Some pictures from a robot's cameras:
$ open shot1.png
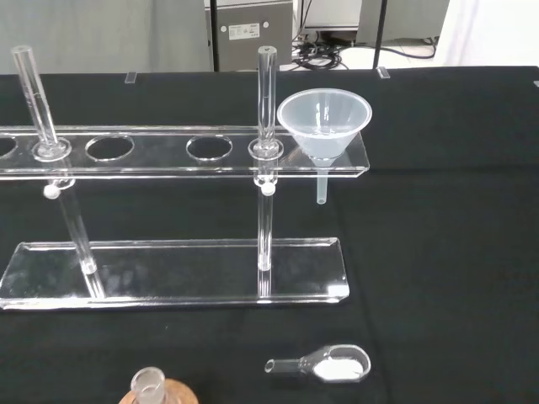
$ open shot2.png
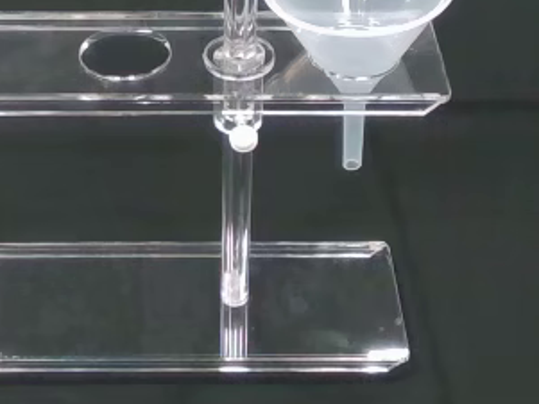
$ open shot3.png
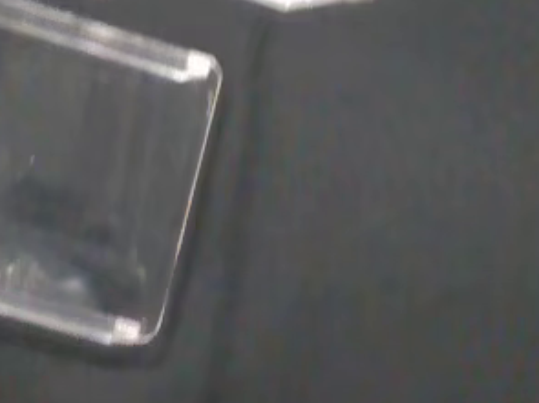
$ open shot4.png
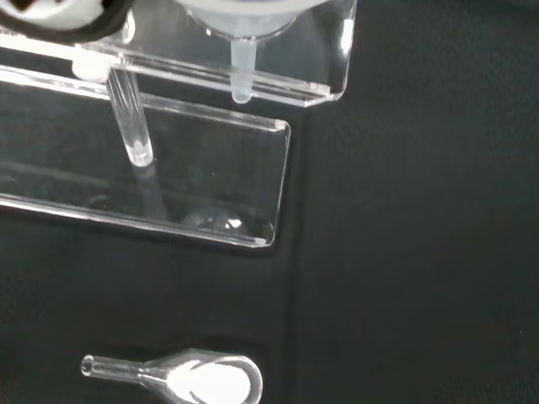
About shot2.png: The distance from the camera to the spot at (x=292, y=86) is 514mm.
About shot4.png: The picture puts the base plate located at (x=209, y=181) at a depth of 354mm.
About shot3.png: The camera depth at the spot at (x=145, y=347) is 318mm.
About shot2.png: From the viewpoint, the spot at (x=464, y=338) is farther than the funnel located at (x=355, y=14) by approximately 99mm.
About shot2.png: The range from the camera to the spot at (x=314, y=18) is 538mm.
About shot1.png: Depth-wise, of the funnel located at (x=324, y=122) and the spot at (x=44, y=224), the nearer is the funnel located at (x=324, y=122).
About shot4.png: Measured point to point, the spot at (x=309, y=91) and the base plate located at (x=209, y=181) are 187mm apart.
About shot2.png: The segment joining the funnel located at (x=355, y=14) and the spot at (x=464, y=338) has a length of 210mm.
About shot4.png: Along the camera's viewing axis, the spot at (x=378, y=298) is 347mm out.
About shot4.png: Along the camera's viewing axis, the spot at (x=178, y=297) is 329mm out.
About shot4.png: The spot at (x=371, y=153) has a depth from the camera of 381mm.
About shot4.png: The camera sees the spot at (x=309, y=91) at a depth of 178mm.
